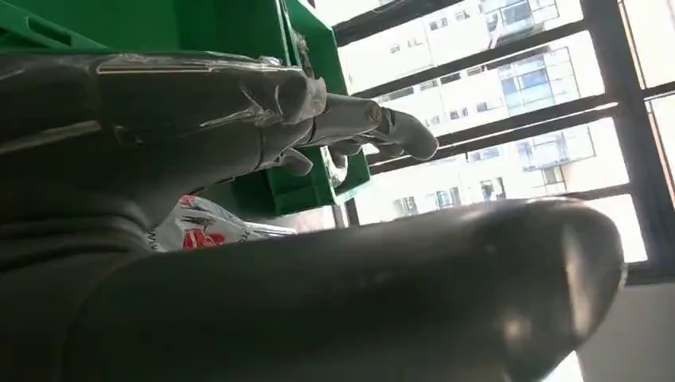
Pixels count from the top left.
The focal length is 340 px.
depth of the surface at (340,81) The depth is 0.70 m.
